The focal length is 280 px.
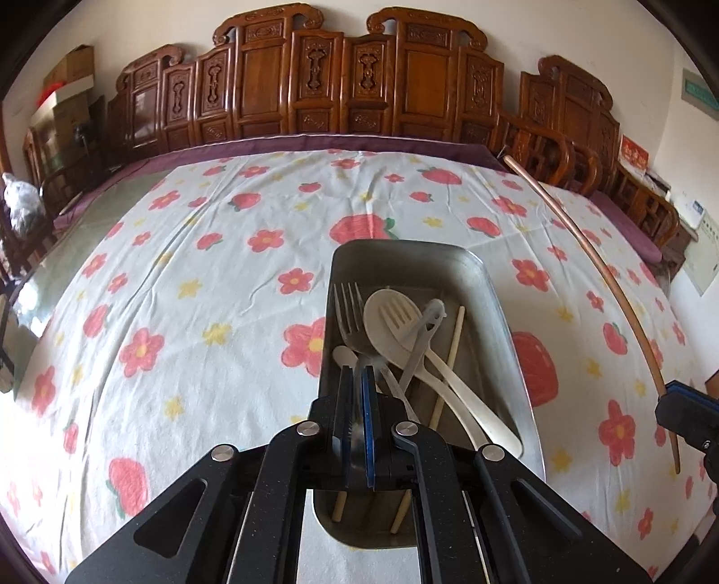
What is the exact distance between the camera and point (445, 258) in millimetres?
226

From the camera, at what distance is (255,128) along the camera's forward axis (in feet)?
3.234

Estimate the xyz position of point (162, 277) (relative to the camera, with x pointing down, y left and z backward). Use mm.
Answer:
(-33, 228, -261)

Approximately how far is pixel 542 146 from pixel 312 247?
849 mm

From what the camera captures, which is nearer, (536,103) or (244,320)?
(244,320)

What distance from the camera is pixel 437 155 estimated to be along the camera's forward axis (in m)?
0.846

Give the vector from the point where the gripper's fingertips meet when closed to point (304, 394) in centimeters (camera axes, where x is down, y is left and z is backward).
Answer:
(2.9, 4.0, -5.9)

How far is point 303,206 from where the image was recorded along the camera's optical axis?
0.355 metres

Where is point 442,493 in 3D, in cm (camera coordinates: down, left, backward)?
(4.5, -2.0, -5.3)

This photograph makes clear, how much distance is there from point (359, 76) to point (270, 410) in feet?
4.024

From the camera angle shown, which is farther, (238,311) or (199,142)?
(199,142)

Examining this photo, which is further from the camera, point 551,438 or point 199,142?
point 199,142

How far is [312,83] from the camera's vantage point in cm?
87.0

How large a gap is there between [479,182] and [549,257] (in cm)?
22.4

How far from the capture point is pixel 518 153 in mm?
771

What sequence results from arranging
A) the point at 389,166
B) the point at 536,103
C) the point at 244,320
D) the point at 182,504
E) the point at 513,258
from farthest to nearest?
1. the point at 536,103
2. the point at 389,166
3. the point at 513,258
4. the point at 244,320
5. the point at 182,504

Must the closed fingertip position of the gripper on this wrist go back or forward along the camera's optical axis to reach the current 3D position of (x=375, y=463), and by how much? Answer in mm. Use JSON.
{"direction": "back", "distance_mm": 61}

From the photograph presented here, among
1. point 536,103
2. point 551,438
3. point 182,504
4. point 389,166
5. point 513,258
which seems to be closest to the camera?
point 182,504

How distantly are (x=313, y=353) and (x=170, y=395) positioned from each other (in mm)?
127

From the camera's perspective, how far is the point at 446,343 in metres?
0.221

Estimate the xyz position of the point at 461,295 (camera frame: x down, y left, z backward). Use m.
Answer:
(-0.009, -0.094, -0.241)

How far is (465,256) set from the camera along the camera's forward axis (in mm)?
218

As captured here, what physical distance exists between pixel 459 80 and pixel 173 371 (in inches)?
52.31

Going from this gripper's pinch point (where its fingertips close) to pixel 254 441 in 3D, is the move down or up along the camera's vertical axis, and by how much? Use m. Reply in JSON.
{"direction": "down", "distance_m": 0.058}

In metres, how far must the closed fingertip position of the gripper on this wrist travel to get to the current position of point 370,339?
0.060

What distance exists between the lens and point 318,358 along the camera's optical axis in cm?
21.0

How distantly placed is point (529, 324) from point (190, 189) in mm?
563
